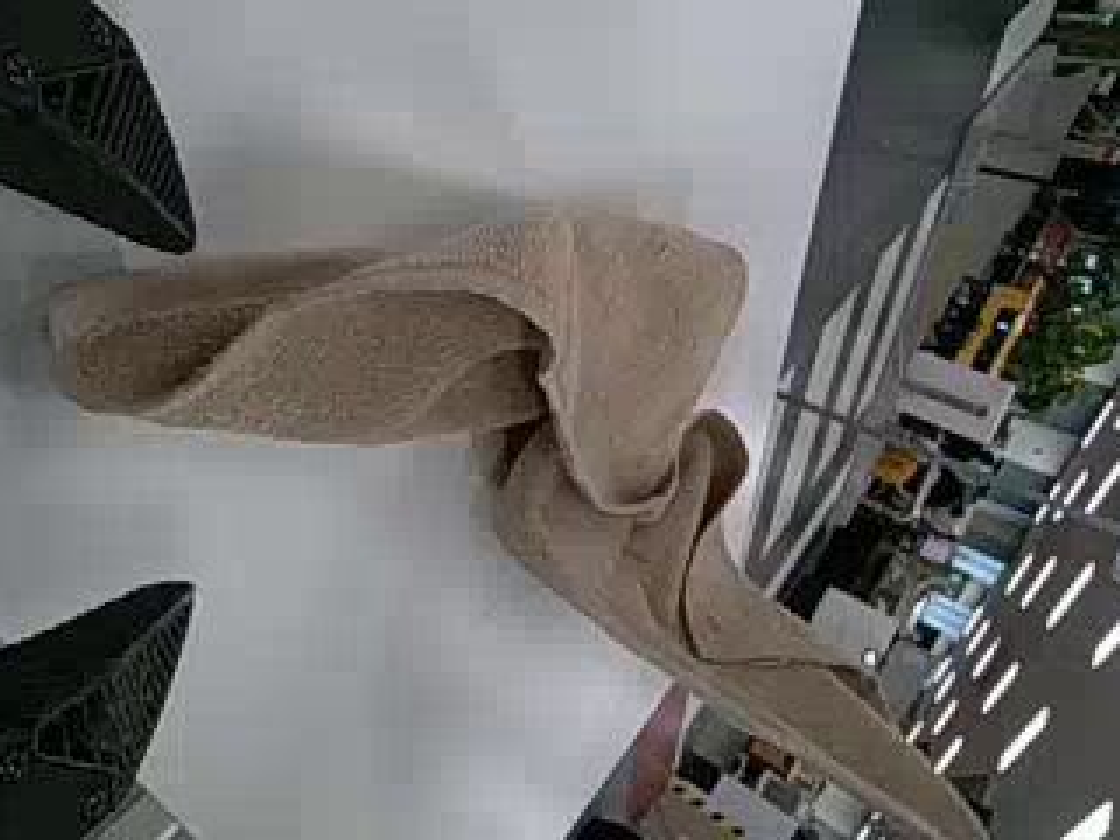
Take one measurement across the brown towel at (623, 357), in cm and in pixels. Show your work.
Physical size ≈ 17.9 cm
Opposite edges: (521, 557), (687, 233)
Apparent size = √((687 - 521)² + (557 - 233)²) = 364 px
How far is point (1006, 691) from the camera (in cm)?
780.5
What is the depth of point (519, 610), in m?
0.467
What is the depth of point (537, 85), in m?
0.286
